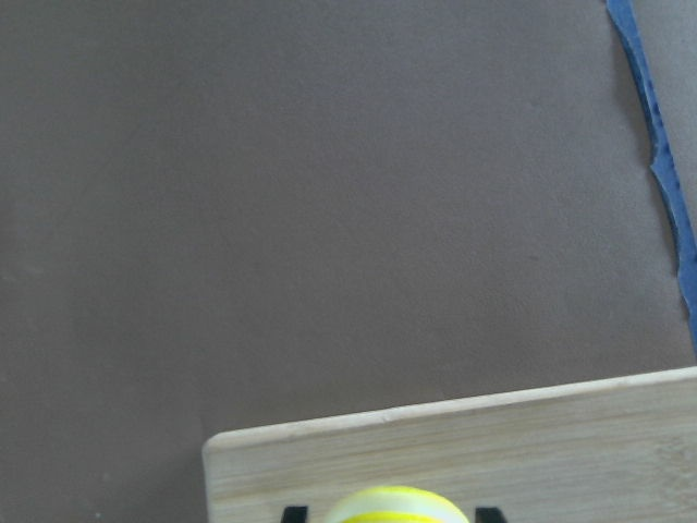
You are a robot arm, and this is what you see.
camera depth of the surface at x=74, y=98	0.216 m
point-to-point distance the surface at x=74, y=98–the surface at x=179, y=286	0.095 m
viewer distance to the surface at x=179, y=286	0.202 m
the surface at x=46, y=502 camera depth	0.191 m
viewer distance to the surface at x=25, y=429	0.196 m
the surface at x=433, y=172 depth (from camera)	0.203 m
the surface at x=258, y=219 depth	0.204 m
